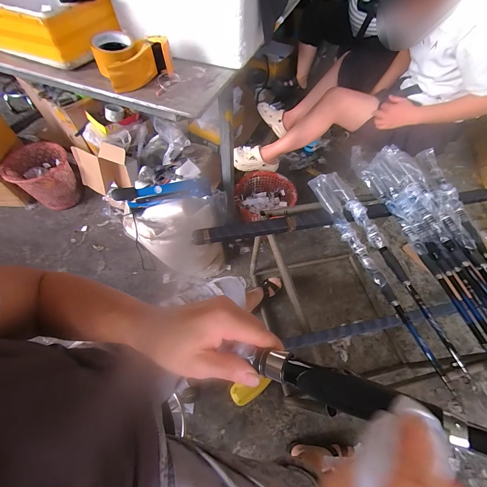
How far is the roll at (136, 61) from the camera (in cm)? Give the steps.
Edge pixels: (94, 58), (172, 58)
Real size ≈ 17.8 cm
Size in the image = 172 − 94 = 78 px
Focal length ≈ 250 px
Distance = focal length × real size ÷ size in the image = 250 × 17.8 ÷ 78 = 57.1 cm
